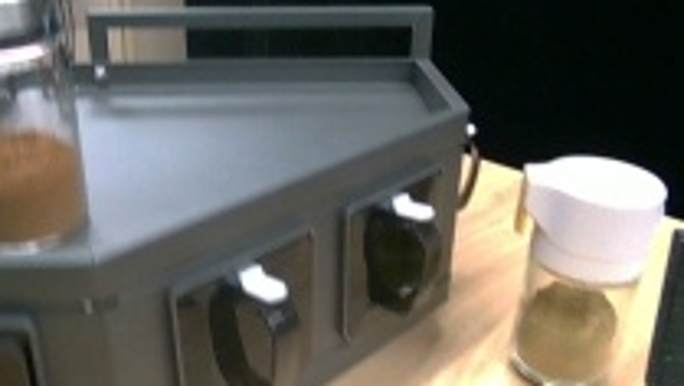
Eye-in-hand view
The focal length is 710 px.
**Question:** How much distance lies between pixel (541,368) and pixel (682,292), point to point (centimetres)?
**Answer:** 35.0cm

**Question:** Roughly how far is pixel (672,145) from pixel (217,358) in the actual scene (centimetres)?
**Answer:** 92.8cm

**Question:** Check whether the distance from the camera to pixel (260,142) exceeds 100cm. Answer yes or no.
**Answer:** No

